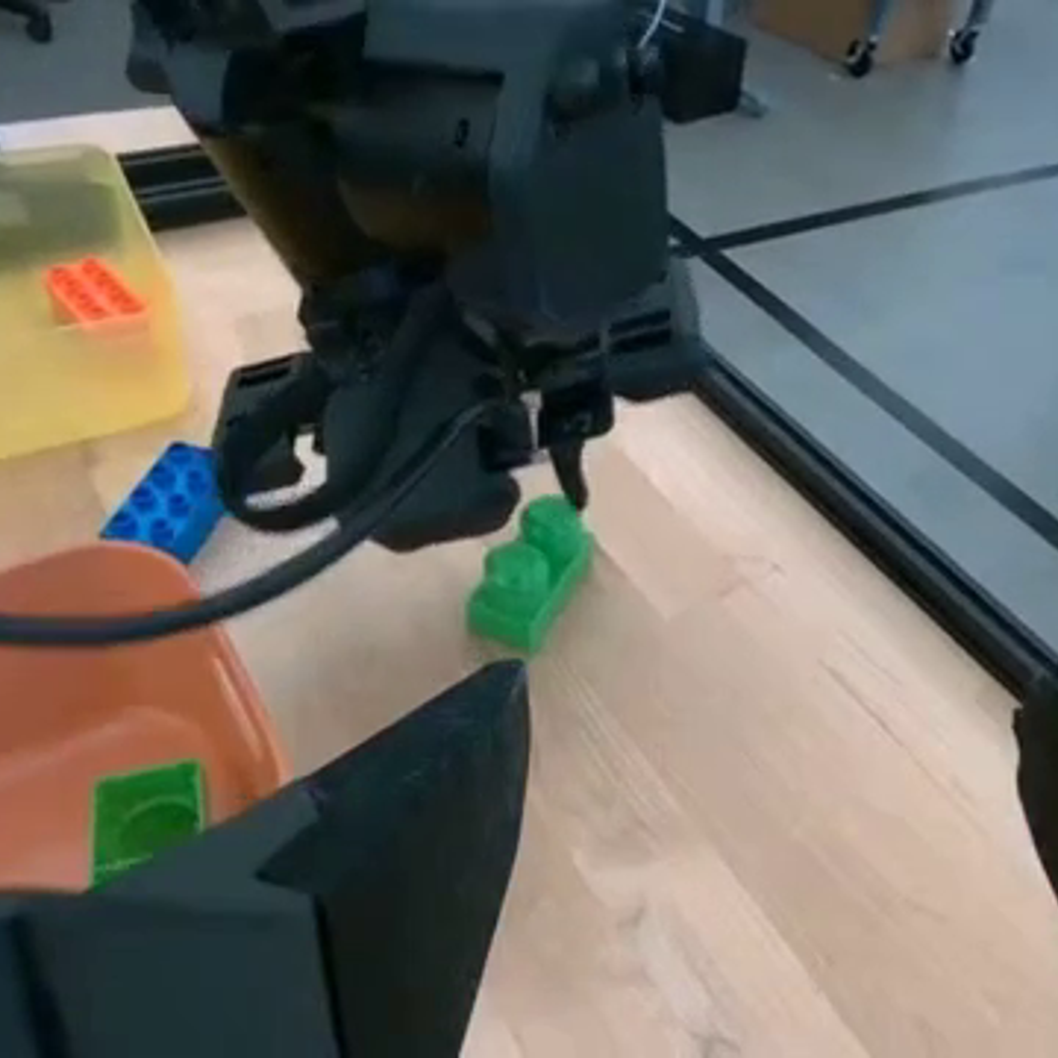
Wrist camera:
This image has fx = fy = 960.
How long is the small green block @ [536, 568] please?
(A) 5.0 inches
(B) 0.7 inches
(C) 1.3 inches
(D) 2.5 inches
(D)
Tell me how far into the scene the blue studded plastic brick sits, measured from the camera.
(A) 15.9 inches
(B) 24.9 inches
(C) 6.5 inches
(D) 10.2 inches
(A)
